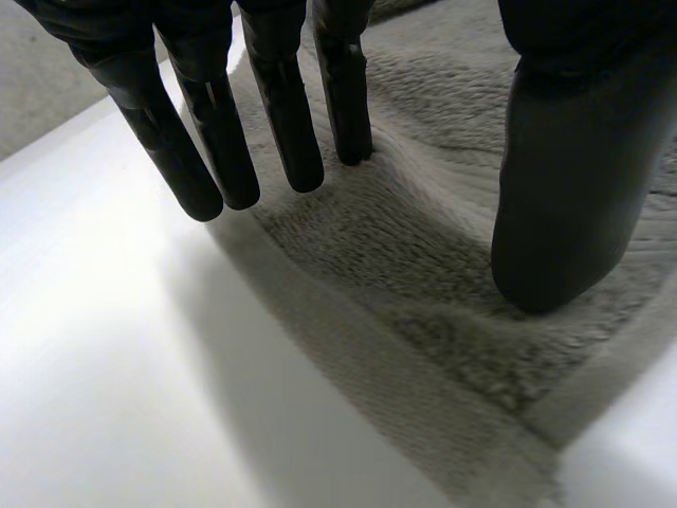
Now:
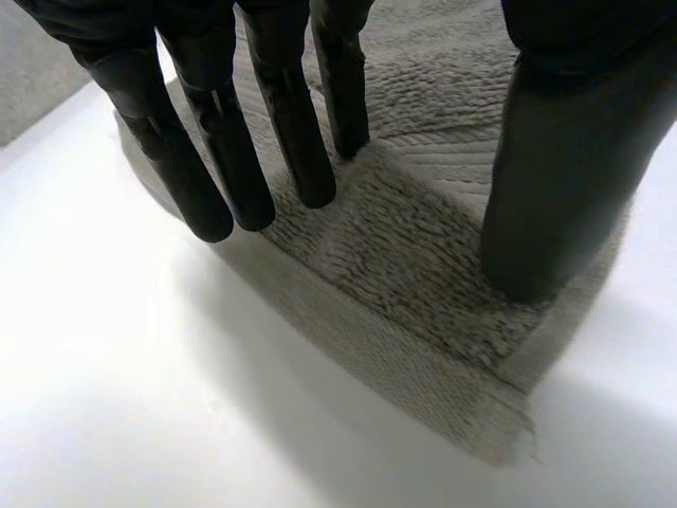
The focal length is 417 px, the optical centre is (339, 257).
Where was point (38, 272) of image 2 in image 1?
[84, 250]
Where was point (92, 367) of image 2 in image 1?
[130, 364]
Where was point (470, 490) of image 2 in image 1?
out of view
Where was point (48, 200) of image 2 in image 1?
[102, 178]
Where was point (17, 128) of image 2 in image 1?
[80, 104]
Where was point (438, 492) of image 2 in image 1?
out of view
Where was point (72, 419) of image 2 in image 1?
[103, 419]
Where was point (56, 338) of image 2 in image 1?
[95, 324]
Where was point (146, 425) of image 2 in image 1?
[183, 444]
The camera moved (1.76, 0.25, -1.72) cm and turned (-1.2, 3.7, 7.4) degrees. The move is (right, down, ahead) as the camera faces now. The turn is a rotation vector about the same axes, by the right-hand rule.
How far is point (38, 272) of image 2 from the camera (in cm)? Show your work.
In image 1: (84, 250)
Lens distortion: small
With the camera's turn undone = (84, 250) rotated by (1.2, -3.7, -7.4) degrees = (46, 277)
Disparity in x = 46 − 38 = 8 px, too small to triangulate
Depth ≈ 24.4 cm
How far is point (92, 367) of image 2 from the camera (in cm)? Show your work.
In image 1: (130, 364)
Lens distortion: small
With the camera's turn undone = (130, 364) rotated by (1.2, -3.7, -7.4) degrees = (112, 387)
Disparity in x = 112 − 92 = 20 px
Pixels from centre = 112 − 339 = -227 px
Depth = (focal length × move right − pixels from centre × move ahead) / disparity = (417 × 1.76 − (-227) × (-1.72)) / 20 = (733.92 − 390.44) / 20 = 343.48 / 20 = 17.2 cm
